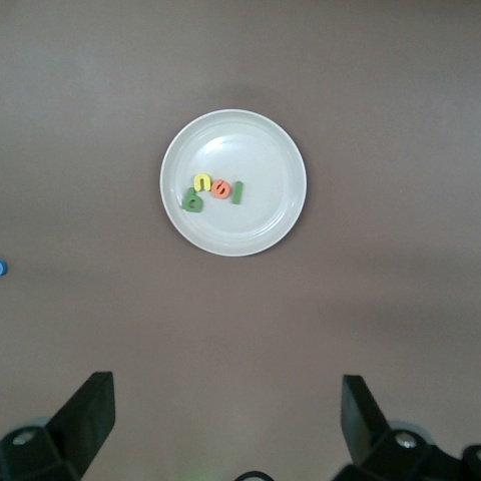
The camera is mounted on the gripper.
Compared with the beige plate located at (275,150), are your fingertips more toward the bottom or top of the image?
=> Bottom
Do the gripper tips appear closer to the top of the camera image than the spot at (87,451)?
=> Yes
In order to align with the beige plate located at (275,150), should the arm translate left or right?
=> Right
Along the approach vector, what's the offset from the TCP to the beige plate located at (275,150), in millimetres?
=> 387 mm
